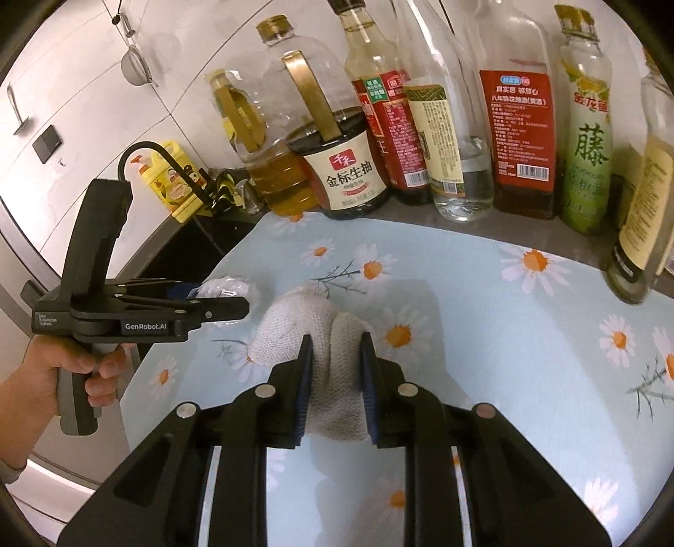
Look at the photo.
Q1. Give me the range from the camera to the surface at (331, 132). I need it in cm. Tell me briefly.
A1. About 23.0 centimetres.

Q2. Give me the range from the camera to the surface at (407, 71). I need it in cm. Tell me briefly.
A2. About 14.4 centimetres.

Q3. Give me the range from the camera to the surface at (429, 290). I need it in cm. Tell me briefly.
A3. About 20.1 centimetres.

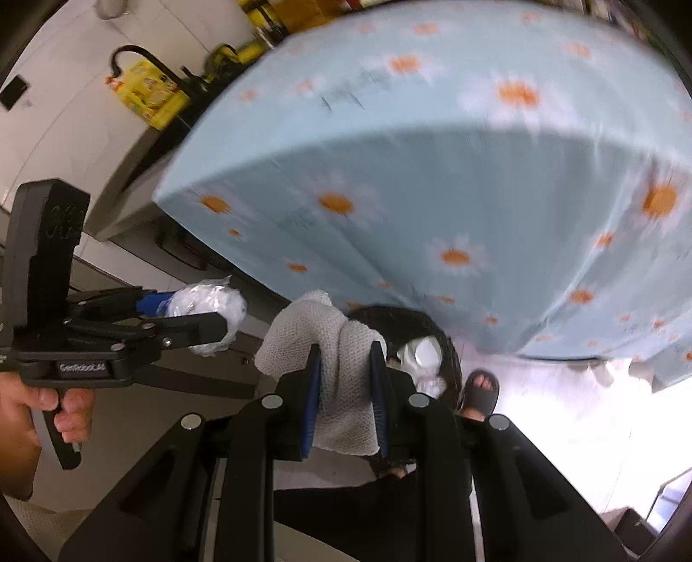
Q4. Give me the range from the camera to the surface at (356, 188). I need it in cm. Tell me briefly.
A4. About 14.3 centimetres.

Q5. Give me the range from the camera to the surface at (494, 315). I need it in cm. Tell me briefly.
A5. About 27.1 centimetres.

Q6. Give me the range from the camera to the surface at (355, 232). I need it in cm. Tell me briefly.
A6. About 19.6 centimetres.

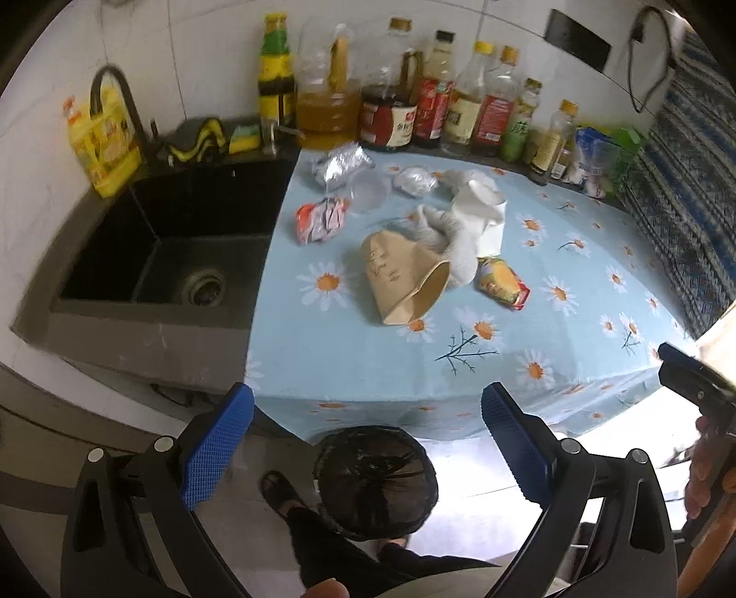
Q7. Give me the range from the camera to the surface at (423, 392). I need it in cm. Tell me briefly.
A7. About 25.2 centimetres.

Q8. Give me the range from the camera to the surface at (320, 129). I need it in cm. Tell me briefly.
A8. About 41.6 centimetres.

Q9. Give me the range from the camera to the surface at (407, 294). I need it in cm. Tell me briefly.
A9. About 25.3 centimetres.

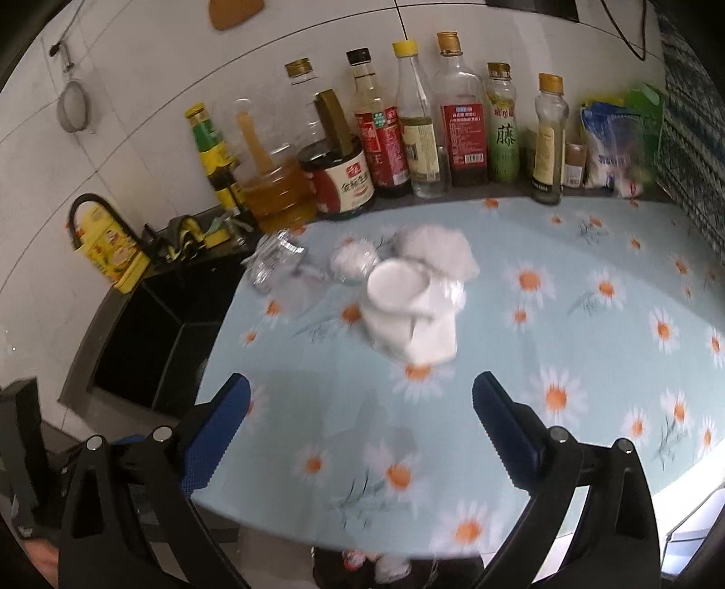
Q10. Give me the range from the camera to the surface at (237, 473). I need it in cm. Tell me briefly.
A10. About 21.7 centimetres.

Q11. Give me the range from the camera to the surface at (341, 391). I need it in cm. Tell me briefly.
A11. About 24.8 centimetres.

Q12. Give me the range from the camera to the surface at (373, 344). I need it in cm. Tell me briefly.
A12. About 27.7 centimetres.

